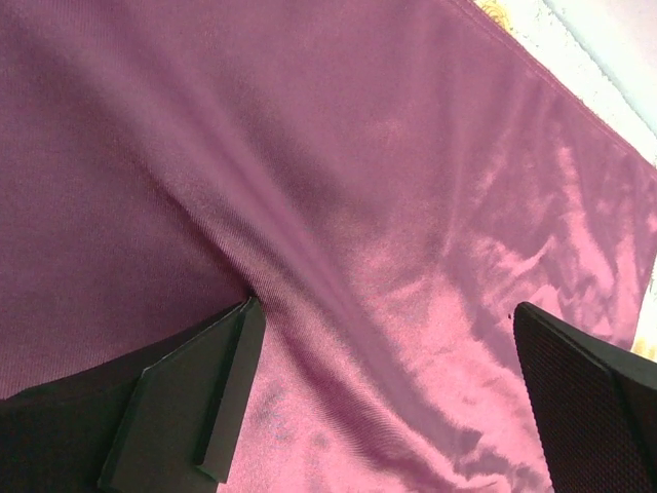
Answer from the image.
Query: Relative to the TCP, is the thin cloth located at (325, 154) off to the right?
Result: No.
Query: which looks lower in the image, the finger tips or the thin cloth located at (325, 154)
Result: The finger tips.
